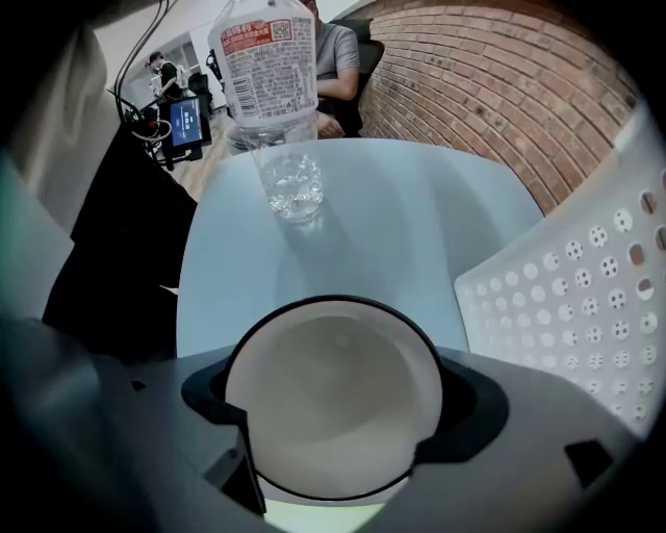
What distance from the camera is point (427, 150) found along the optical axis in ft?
0.79

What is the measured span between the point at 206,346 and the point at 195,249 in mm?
125

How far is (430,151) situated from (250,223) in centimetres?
34.5

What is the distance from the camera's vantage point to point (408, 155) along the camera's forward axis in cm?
23.0

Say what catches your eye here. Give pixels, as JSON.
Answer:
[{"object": "printed label", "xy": [273, 103]}, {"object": "white perforated plastic basket", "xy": [582, 292]}]

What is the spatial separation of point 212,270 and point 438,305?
0.27m

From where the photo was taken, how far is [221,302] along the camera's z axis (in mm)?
149

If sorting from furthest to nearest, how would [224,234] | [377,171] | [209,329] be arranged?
1. [377,171]
2. [224,234]
3. [209,329]

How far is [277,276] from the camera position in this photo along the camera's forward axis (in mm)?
160

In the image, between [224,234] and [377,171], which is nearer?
[224,234]

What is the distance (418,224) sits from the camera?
0.607 feet

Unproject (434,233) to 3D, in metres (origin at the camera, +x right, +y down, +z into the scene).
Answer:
(0.127, -0.039, 0.182)

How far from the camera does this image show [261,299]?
152 millimetres

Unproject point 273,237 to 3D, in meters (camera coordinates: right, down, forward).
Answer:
(-0.073, -0.030, 0.174)

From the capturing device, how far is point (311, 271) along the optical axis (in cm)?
16.3

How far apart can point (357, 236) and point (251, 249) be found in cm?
12.4

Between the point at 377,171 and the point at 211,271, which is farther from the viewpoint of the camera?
the point at 377,171

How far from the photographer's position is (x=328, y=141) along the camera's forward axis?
0.772ft
